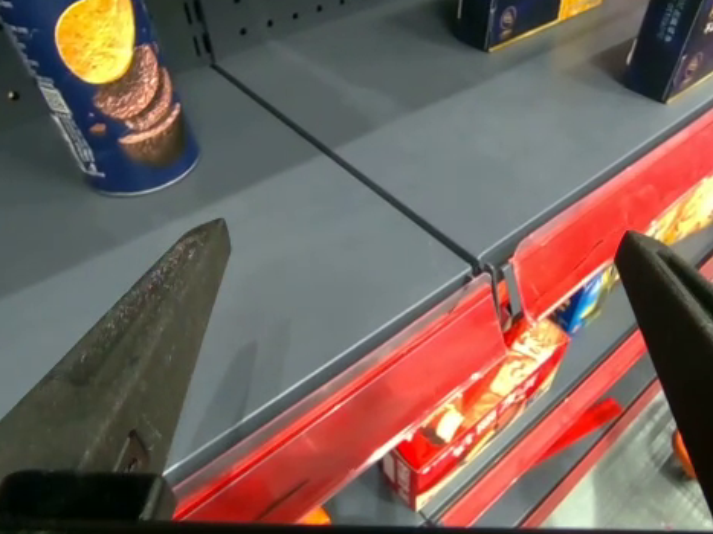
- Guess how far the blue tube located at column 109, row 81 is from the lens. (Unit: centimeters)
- 24.0 centimetres from the camera.
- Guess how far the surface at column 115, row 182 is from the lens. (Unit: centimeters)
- 27.5 centimetres from the camera.
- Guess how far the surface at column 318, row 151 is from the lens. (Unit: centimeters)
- 30.4 centimetres from the camera.
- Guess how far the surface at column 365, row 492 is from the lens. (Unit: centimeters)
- 54.1 centimetres from the camera.
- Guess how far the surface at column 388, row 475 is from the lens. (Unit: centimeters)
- 52.6 centimetres from the camera.
